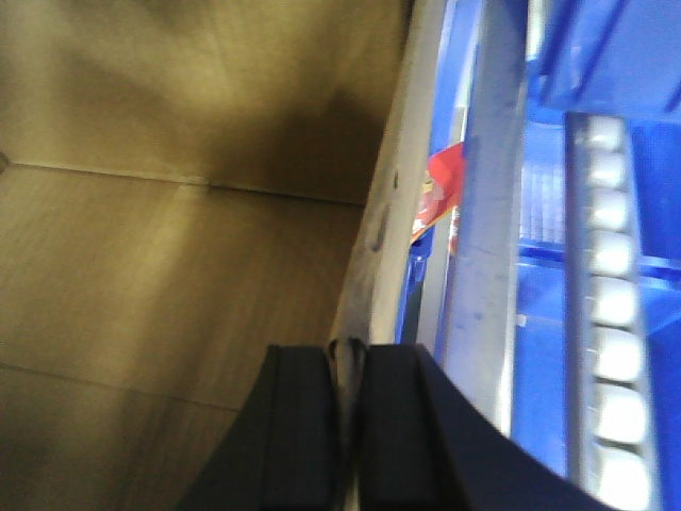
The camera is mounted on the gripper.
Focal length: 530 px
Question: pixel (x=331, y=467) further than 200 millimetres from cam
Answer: No.

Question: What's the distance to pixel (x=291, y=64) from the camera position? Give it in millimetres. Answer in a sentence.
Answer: In this image, the depth of pixel (x=291, y=64) is roughly 288 millimetres.

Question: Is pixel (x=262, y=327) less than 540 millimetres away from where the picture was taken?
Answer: Yes.

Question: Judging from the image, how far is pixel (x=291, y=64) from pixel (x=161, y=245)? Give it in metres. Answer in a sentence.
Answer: The direct distance between pixel (x=291, y=64) and pixel (x=161, y=245) works out to 0.147 metres.

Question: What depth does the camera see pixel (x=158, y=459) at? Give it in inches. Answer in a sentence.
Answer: Measured from the camera, pixel (x=158, y=459) is 10.9 inches away.

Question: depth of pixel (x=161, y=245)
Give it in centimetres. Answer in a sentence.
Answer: The depth of pixel (x=161, y=245) is 34.7 centimetres.

